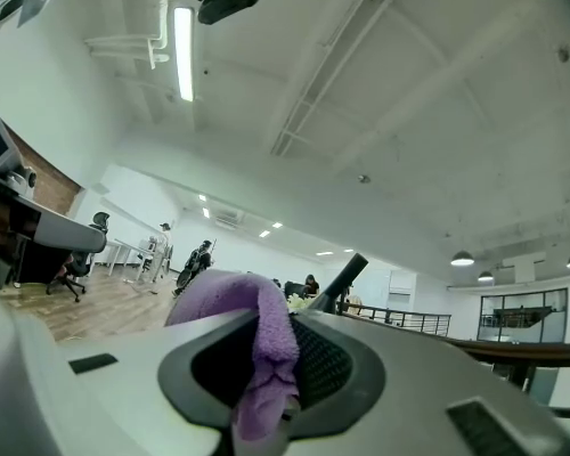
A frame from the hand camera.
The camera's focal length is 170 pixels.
Of the two, pixel x=357, y=205 and pixel x=252, y=100, which is closest to the camera?
=> pixel x=252, y=100
Tell me which of pixel x=195, y=176 and pixel x=296, y=67 is more distant from the lens.
=> pixel x=195, y=176
distance pixel x=262, y=98 and pixel x=357, y=148
Use metres.
=> 1.75
depth from camera for pixel x=262, y=98
Use metres.
=> 2.17
